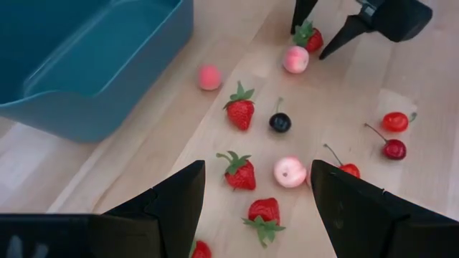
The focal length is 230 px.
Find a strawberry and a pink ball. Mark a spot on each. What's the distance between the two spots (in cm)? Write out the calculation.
Strawberry: pixel (239, 175), depth ~ 23.3 cm
Pink ball: pixel (209, 72), depth ~ 29.1 cm
Difference across the image ~ 12.3 cm
Depth difference = 29.1 - 23.3 = 5.8 cm
Straight-line distance = sqrt(difference across the image**2 + depth difference**2) = sqrt(12.3**2 + 5.8**2) = 13.6 cm
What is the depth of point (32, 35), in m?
0.297
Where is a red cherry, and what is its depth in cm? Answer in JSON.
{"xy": [394, 149], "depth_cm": 25.4}
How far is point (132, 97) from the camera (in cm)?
27.5
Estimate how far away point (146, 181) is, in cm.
25.9
